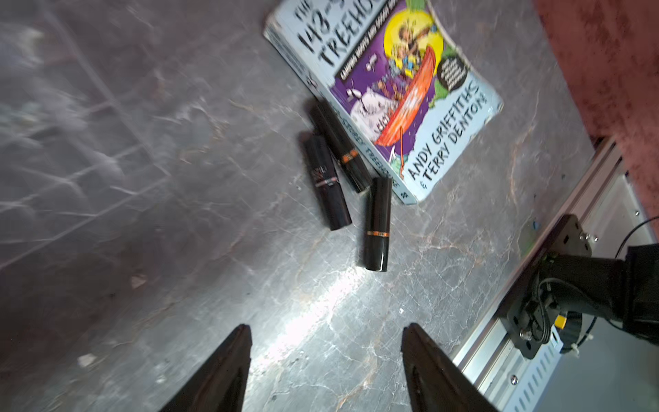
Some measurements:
Input: How far left or right, up or down, and forward or back must the fingertips move to reach the paperback at (409, 88)? Use centimetres. No need to be exact. Say it as you would aloud.
Output: right eight centimetres, up eight centimetres, forward seventeen centimetres
